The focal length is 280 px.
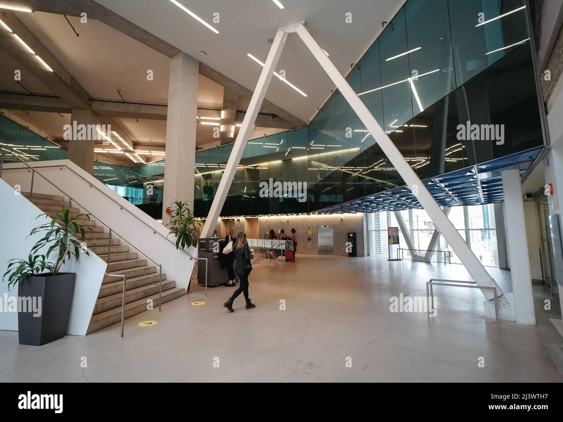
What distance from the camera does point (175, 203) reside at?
841cm

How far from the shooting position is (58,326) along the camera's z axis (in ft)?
14.0

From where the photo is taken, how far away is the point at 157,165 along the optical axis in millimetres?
22635

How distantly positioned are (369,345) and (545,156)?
3.99m

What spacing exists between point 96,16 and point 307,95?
8200mm

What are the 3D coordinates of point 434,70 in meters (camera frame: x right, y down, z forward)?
(3.31, -3.04, 5.97)

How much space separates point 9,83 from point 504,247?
77.3 feet

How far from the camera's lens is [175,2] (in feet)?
25.1

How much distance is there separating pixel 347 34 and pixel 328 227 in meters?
13.2

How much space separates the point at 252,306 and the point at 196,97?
7692 millimetres

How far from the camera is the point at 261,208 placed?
1984 centimetres

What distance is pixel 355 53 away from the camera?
32.0 feet

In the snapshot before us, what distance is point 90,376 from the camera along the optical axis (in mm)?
3096

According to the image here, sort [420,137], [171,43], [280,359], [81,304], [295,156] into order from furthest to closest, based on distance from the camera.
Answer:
[295,156] → [171,43] → [420,137] → [81,304] → [280,359]

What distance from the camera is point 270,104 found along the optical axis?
13869 millimetres

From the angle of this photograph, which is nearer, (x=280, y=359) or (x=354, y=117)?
(x=280, y=359)

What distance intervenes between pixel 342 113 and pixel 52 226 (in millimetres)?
10045

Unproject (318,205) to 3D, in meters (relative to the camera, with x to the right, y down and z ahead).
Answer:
(2.11, -0.32, 15.86)

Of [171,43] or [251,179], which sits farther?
[251,179]

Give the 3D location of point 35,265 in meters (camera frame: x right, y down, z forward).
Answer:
(-4.19, 0.93, 4.73)

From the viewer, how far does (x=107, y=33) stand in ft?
31.7

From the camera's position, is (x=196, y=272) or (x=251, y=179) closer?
(x=196, y=272)

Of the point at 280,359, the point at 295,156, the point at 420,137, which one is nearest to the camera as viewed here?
the point at 280,359
